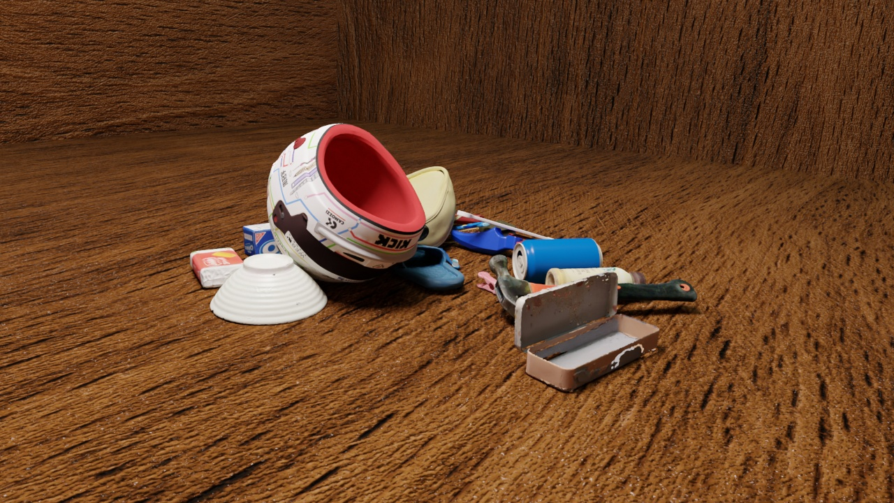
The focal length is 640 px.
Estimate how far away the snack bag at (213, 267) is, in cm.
110.0
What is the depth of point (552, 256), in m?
1.105
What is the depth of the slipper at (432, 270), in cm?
115.0
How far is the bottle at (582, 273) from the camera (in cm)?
106.8
